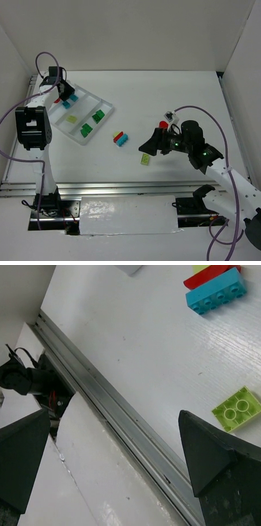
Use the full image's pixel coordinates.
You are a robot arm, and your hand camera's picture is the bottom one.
Operator: For alignment with the red brick at (211, 271), what lateral step should the arm take? No need to be exact. Write numbers in words.
Robot: Eleven centimetres right
Operator: Moving forward 10 centimetres along where it's aimed, does the hand stay short of the red brick at (211, 271)? Reply YES or NO.
Robot: YES
Operator: Which sits nearest the claw tips: the lime brick at (237, 409) or the metal rail at (123, 422)?
Robot: The lime brick
